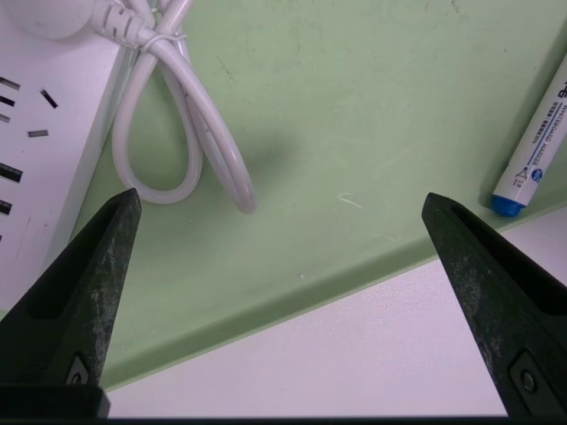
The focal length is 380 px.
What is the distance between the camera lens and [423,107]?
0.194 metres

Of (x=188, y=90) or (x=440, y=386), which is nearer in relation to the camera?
(x=188, y=90)

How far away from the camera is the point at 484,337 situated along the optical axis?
0.094m

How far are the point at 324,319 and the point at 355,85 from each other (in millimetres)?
124

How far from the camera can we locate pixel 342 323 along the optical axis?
21.7 centimetres

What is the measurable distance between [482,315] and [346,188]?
4.30 inches

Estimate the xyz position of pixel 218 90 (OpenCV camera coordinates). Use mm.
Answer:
(-30, -55, 171)

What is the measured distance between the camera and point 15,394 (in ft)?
0.185

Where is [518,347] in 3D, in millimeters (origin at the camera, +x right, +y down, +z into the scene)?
(48, 28, 81)

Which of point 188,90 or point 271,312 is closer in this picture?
point 188,90

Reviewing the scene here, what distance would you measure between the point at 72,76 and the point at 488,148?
0.198 m

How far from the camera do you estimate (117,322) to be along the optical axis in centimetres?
18.8

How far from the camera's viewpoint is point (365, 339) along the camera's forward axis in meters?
0.222

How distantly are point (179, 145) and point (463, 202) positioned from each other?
151 millimetres

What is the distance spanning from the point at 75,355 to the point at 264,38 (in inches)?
5.86

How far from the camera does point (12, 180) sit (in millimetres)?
134

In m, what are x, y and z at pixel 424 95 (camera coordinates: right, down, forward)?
(0.068, -0.057, 0.192)

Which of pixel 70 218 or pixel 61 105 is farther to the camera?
pixel 70 218

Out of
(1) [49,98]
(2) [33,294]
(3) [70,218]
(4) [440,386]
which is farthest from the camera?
(4) [440,386]

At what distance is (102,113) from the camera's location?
0.141 m

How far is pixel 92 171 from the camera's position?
6.39 inches

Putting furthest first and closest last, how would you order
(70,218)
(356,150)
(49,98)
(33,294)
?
(356,150)
(70,218)
(49,98)
(33,294)
